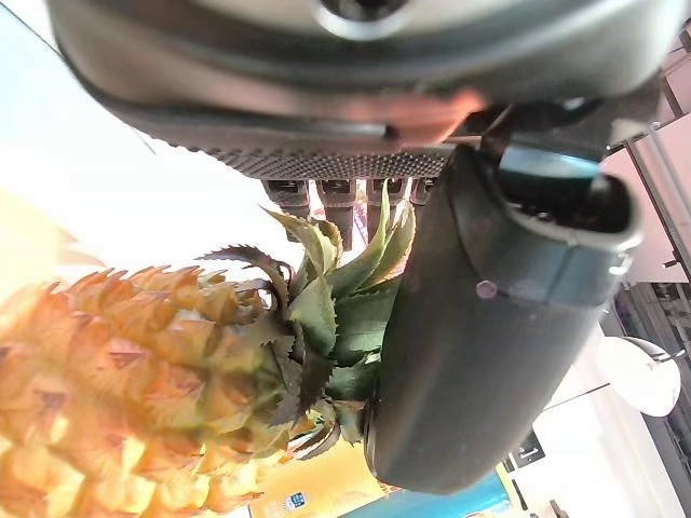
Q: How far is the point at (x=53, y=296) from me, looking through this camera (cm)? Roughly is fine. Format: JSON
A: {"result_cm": 10}
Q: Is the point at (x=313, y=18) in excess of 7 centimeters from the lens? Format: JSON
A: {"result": false}
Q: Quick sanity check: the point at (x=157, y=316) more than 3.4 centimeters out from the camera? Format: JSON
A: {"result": true}
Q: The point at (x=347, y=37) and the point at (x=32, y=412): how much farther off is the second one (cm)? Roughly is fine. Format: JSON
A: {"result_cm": 3}
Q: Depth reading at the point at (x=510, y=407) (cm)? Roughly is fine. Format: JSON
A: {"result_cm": 6}
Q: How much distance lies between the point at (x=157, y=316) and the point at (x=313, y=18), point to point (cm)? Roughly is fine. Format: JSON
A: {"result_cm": 8}
